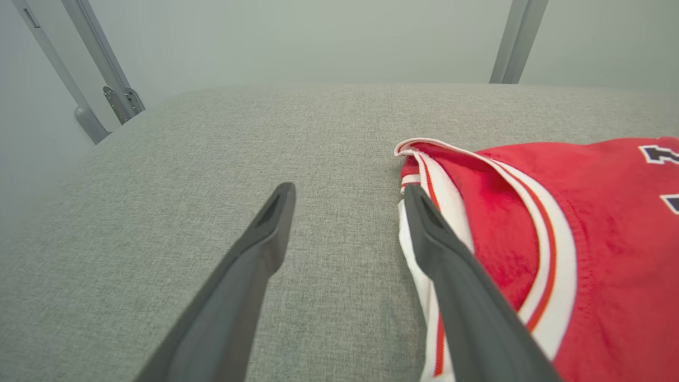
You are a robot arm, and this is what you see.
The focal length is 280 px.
How much further from the camera does the spot at (156, 215) appear to be than the spot at (422, 359)? Roughly is fine. Spell it out. Three inches
From the camera, how far is the spot at (410, 281)? Roughly is fine. Spell it out. Six inches
i need the depth for the spot at (537, 66)
Roughly is fine. Spell it out. Twenty-four inches
Which of the spot at (265, 36) or the spot at (416, 207) is the shorter distance from the camera? The spot at (416, 207)
